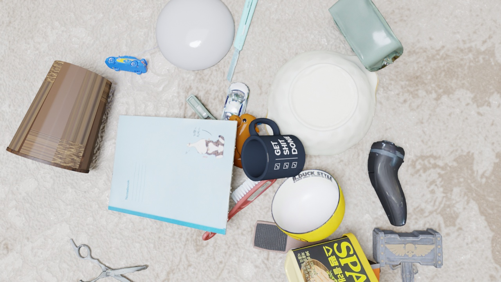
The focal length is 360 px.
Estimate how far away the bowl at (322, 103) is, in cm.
60.6
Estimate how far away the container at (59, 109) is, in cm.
63.3
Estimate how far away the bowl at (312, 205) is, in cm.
58.2
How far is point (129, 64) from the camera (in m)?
0.659
